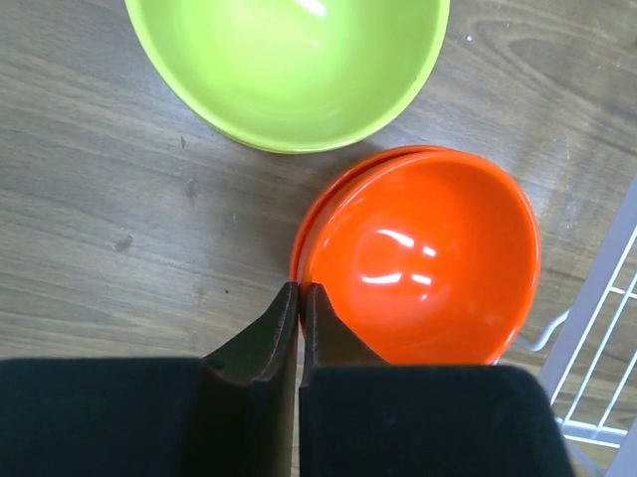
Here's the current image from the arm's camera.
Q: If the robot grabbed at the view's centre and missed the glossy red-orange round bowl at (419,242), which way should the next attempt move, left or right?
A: right
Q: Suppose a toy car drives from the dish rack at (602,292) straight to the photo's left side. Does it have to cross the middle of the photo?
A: yes
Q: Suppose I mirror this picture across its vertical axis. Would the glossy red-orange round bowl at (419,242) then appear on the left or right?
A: left
